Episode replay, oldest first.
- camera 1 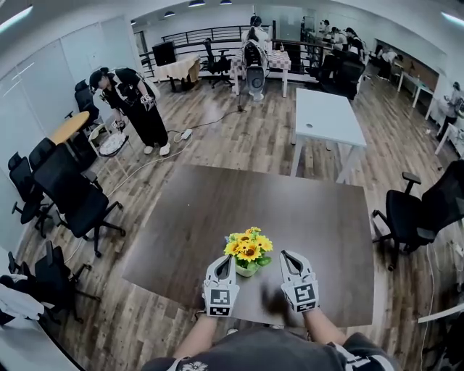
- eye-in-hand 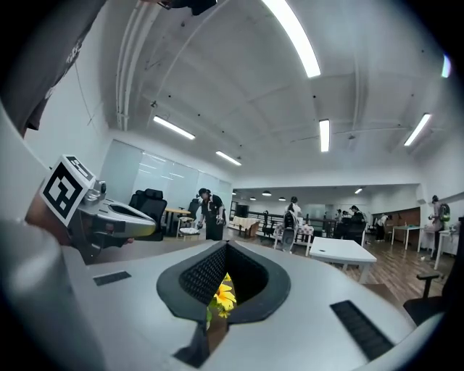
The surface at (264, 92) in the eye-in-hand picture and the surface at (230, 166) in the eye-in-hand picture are 4.21 m apart.
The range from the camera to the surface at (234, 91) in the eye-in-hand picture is 2.28 m.
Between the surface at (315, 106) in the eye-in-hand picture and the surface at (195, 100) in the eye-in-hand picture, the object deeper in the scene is the surface at (195, 100) in the eye-in-hand picture.
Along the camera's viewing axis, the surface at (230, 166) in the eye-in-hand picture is 6.07 m out.
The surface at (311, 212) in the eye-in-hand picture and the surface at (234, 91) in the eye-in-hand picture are 5.66 m apart.
